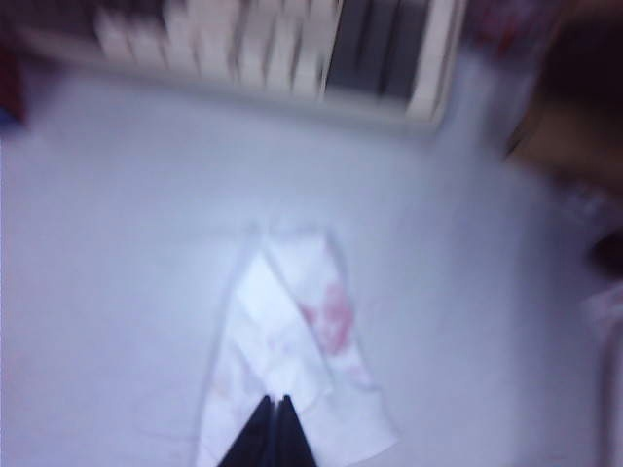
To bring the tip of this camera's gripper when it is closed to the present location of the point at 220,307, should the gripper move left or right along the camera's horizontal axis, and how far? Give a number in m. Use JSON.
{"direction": "left", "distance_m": 0.056}

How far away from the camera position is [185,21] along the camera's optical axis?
30.8 cm

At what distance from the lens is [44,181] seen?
0.318 meters

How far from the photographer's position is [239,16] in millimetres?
310

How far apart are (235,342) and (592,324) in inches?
9.49

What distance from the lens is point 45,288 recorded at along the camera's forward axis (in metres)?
0.298

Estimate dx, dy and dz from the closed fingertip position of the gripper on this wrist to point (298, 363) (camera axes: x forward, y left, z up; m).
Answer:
(0.193, 0.003, -0.049)

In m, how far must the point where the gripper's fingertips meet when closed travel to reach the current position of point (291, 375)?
0.199

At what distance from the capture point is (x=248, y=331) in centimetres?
29.3

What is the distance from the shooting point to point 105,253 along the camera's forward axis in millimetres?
305

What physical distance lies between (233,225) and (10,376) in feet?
0.556

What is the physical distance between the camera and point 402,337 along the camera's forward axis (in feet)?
0.971

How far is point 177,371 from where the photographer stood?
28.6 cm

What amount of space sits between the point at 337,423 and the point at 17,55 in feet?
1.163

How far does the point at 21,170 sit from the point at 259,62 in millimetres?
188

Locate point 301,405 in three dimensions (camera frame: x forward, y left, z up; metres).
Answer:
(0.282, 0.010, -0.110)

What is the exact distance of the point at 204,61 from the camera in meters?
0.307

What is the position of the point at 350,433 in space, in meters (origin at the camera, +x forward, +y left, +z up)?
(0.279, -0.021, -0.126)

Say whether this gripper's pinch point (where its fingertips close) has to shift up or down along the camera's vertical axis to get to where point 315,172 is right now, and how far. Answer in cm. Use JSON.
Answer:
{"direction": "up", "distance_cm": 8.1}

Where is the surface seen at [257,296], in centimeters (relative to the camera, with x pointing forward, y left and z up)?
(30.0, 4.0, -4.4)

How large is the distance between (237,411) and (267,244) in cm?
10.9

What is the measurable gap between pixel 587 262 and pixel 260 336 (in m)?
0.234
